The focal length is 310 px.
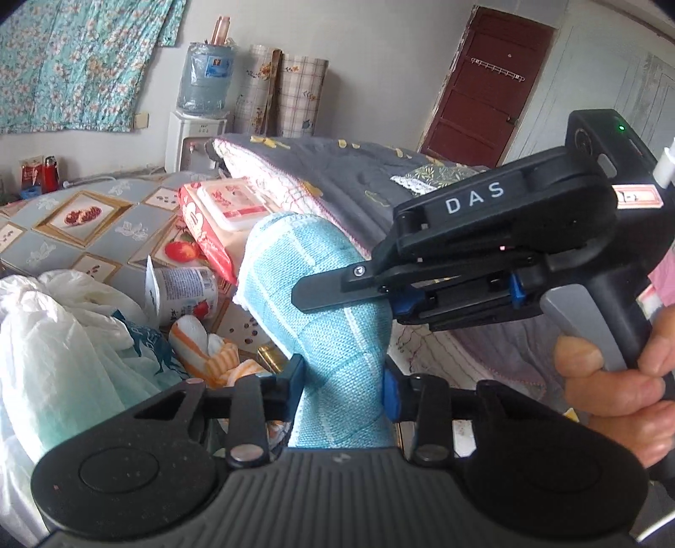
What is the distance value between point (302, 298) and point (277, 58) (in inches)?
71.00

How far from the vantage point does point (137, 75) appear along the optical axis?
107.8cm

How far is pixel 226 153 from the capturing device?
51.5cm

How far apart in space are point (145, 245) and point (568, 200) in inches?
16.66

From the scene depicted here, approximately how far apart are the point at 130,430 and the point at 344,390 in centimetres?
9.4

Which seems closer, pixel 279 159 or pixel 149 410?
pixel 149 410

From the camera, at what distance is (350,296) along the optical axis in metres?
0.14

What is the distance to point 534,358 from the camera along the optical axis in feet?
1.15

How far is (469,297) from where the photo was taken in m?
0.16

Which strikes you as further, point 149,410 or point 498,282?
point 498,282

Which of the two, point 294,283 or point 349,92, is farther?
point 349,92

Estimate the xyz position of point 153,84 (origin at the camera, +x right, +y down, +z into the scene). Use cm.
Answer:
(-99.5, -107.3, 119.3)

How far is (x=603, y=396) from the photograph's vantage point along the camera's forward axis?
90 mm

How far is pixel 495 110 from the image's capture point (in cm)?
216.3

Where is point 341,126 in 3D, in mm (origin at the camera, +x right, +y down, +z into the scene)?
(-2, -1178, 2098)

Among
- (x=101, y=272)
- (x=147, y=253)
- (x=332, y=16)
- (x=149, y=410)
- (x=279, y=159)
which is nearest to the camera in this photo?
(x=149, y=410)

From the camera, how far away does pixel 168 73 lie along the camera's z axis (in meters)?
1.20

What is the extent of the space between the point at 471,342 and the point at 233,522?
0.32 m

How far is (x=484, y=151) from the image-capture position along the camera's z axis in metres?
2.35

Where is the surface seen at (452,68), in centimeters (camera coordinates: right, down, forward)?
(101.2, -200.9, 224.9)

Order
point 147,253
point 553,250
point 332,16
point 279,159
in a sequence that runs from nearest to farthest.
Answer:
point 553,250 < point 147,253 < point 279,159 < point 332,16

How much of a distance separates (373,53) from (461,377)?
7.633 ft

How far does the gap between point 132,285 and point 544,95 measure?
9.387ft
